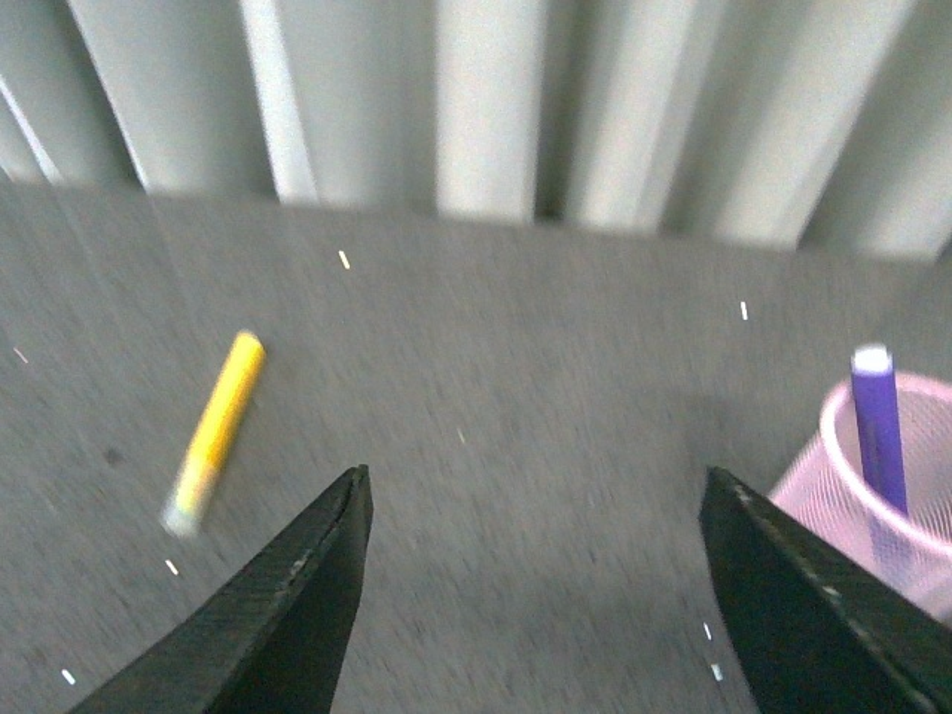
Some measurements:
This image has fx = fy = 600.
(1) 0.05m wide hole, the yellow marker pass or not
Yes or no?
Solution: yes
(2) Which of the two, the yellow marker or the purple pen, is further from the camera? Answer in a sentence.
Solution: Of the yellow marker and the purple pen, the one farther from the camera is the yellow marker.
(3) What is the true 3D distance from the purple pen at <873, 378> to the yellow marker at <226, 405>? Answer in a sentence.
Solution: From the purple pen at <873, 378> to the yellow marker at <226, 405> it is 0.359m.
